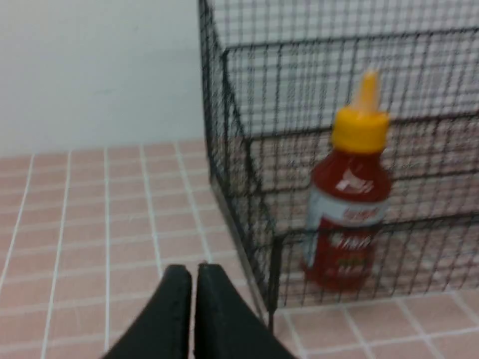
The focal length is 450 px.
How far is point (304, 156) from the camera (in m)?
0.58
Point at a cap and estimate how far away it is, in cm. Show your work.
Pixel: (359, 131)
Endpoints: (357, 152), (368, 71)
Apparent span = √((368 - 357)² + (152 - 71)²) = 82 px
True span ≈ 5.1 cm
Distance from the camera = focal length × true span / apparent span = 450 × 5.1 / 82 = 28.0 cm
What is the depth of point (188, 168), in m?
0.57
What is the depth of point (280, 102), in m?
0.61
